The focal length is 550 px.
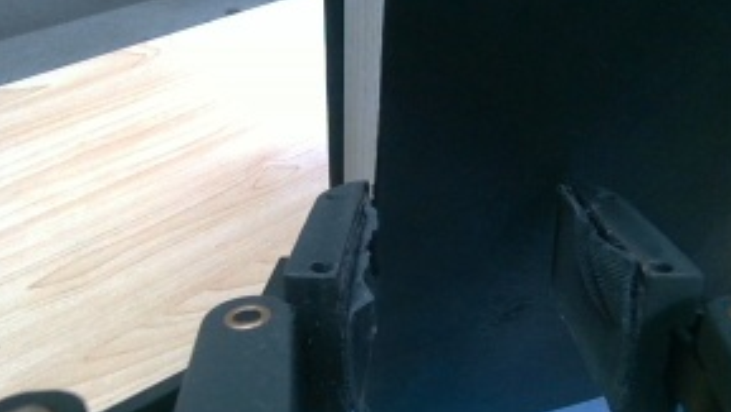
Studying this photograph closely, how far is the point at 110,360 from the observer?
0.270 m

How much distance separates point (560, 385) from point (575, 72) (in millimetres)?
162

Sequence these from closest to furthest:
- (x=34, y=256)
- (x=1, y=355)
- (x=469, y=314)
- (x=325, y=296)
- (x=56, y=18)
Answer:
(x=325, y=296)
(x=469, y=314)
(x=1, y=355)
(x=34, y=256)
(x=56, y=18)

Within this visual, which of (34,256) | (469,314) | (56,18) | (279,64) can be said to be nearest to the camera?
(469,314)

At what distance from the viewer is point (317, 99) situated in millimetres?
401

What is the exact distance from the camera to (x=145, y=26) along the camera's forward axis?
1.523 meters

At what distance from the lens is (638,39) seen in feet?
0.292

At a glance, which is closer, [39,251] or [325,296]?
[325,296]

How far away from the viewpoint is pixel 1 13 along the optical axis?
1.540m

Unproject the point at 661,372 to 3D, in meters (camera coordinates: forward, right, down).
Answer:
(0.068, 0.038, 0.022)

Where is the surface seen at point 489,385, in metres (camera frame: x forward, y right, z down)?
(0.190, 0.044, 0.063)

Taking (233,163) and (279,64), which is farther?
(279,64)

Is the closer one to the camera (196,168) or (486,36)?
(486,36)

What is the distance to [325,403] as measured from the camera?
2.90 inches

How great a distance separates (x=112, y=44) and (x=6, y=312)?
135.6 centimetres

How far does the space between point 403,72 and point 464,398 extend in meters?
0.142

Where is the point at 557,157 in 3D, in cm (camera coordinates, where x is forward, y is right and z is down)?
(10.4, 3.7, -0.9)

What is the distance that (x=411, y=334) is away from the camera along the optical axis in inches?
5.73

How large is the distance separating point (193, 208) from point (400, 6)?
27.9 centimetres

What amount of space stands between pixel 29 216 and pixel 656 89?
335 mm

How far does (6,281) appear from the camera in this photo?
0.297 m

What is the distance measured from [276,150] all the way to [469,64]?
0.954ft

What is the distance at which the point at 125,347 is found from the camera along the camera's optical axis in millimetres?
274
